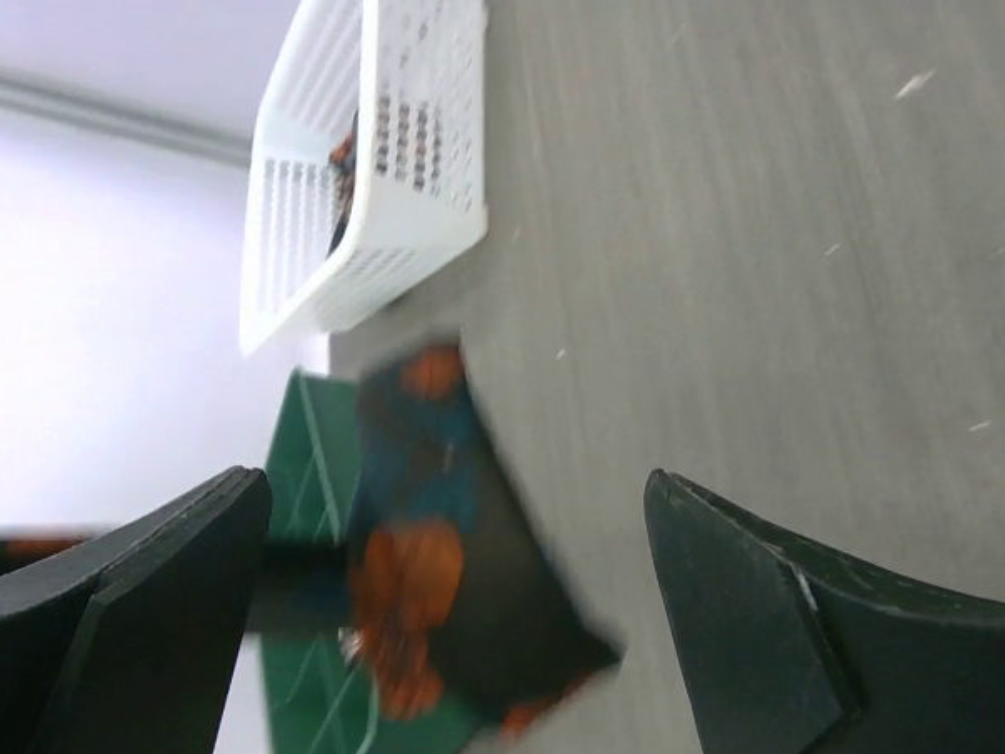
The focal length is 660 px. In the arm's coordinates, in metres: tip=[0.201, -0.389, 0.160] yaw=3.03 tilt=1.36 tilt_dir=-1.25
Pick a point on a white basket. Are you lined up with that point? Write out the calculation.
White basket: pixel (399, 62)
Going straight down, the gripper lands at: (844, 502)
Error right in the image ~ -0.189 m
Error up in the image ~ 0.273 m
Image right, in the arm's axes = (cos(yaw), sin(yaw)) = (cos(3.03), sin(3.03)) = (-0.994, 0.111)
Image up, in the arm's axes = (-sin(yaw), cos(yaw)) = (-0.111, -0.994)
Move = error right * image right + error up * image up = -0.189 * (-0.994, 0.111) + 0.273 * (-0.111, -0.994) = (0.158, -0.292) m
Goal = tip + move = (0.201, -0.389) + (0.158, -0.292) = (0.359, -0.681) m
Distance to move = sqrt(0.158**2 + (-0.292)**2) = 0.332 m
Lined up (within 0.02 m)? 0.332 >= 0.02, so no
